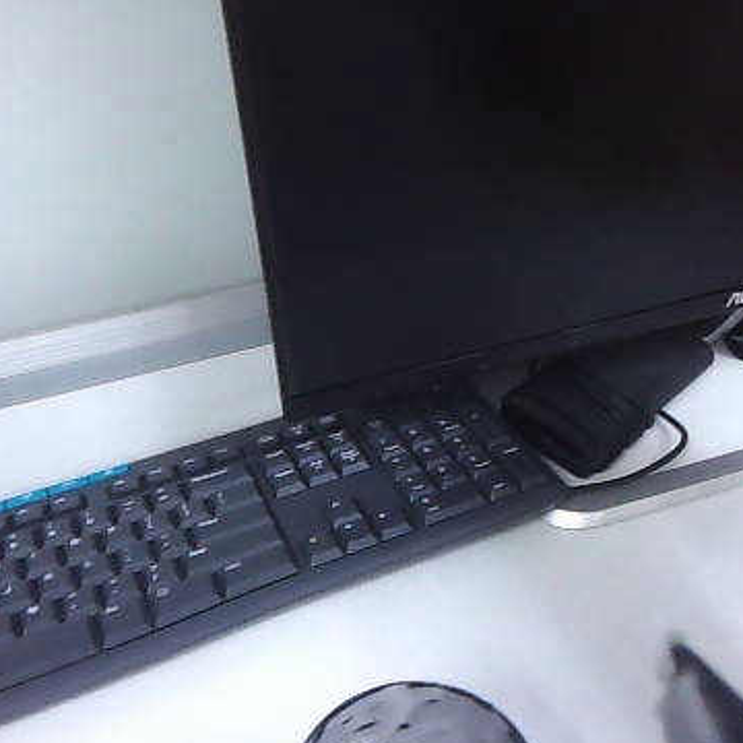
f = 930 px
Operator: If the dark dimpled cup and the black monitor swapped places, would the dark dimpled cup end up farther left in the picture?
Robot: No.
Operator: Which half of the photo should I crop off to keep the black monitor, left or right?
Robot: Left.
